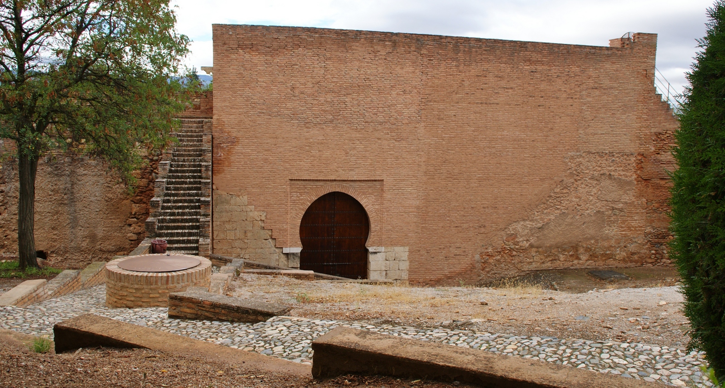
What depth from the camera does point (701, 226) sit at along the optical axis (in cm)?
321

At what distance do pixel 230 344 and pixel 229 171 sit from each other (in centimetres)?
852

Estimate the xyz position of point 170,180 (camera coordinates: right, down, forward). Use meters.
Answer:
(-4.58, -0.32, 12.25)

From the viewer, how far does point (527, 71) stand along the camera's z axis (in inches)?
560

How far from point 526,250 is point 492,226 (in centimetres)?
131

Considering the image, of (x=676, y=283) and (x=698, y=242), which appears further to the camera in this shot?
(x=676, y=283)

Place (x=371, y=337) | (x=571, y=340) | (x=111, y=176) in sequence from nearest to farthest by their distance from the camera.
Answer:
(x=371, y=337), (x=571, y=340), (x=111, y=176)

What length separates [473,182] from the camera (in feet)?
46.6

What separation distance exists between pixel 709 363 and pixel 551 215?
38.9ft

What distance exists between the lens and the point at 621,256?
15375 millimetres

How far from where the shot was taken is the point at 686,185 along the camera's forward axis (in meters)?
3.31

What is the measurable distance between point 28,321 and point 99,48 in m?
5.02

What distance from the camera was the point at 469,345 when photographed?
492 cm

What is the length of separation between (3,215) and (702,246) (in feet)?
47.9

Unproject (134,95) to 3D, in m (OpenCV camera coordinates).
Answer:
(-4.35, -1.87, 9.80)

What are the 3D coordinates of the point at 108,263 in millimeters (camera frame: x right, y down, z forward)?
(-3830, 1051, 7773)

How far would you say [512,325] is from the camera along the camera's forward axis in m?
6.09

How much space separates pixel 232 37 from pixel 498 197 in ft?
27.1

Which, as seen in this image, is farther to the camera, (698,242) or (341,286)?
(341,286)

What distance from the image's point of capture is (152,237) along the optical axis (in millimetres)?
11078

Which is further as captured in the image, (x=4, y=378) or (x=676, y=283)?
(x=676, y=283)

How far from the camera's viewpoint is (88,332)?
4316 millimetres

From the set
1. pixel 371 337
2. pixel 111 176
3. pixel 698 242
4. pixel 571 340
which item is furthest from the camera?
pixel 111 176
